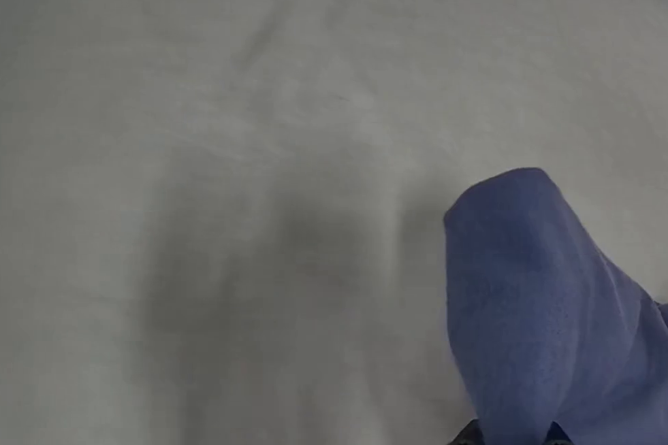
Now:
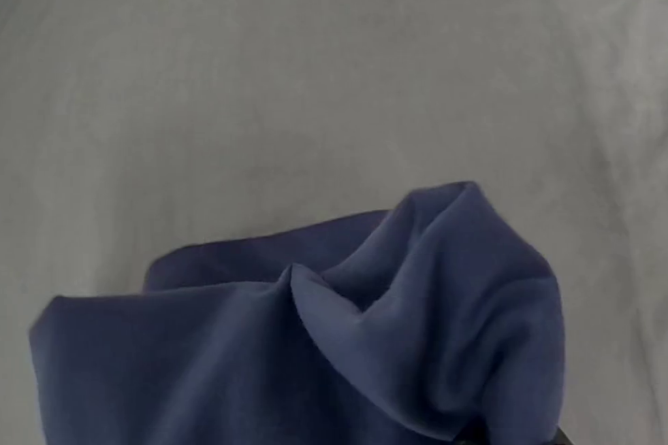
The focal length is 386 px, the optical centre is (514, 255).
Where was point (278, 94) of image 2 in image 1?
[645, 203]
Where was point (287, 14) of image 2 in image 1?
[633, 147]
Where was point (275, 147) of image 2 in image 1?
[651, 236]
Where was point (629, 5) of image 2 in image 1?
out of view
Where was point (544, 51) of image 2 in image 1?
out of view
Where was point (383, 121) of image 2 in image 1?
out of view
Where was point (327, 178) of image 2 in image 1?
out of view
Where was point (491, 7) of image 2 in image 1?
out of view
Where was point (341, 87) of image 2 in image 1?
out of view
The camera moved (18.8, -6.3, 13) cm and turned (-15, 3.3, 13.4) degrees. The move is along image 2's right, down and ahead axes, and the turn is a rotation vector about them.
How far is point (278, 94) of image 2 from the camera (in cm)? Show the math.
Match in image 1: (645, 203)
Lens distortion: too large to triangulate
Depth by eye ≈ 16.0 cm
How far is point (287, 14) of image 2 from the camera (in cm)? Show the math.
Match in image 1: (633, 147)
Lens distortion: too large to triangulate
Depth by eye ≈ 17.2 cm
